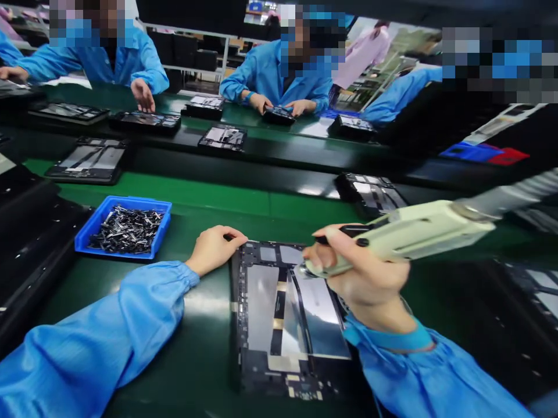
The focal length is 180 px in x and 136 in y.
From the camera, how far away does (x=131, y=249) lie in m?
0.241

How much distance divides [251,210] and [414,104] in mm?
1014

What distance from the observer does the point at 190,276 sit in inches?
8.65

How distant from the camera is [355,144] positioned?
1.039 metres

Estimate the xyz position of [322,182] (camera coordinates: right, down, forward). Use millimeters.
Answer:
(123, -111, 656)

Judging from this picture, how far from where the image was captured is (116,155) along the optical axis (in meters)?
0.389

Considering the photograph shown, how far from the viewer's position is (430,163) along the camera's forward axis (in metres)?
1.121

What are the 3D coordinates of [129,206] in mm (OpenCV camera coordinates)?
(-277, -7, 281)

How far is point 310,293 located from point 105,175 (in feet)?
1.859

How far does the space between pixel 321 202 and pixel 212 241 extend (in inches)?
15.13

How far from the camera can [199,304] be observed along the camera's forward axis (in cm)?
25.6

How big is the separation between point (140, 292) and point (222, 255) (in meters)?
0.125

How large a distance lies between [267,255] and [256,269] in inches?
1.64

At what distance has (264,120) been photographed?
0.938 metres

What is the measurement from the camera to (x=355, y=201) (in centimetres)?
61.9

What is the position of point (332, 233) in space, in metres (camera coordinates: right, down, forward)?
(0.042, 0.029, 0.186)

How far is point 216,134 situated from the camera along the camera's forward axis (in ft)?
2.162
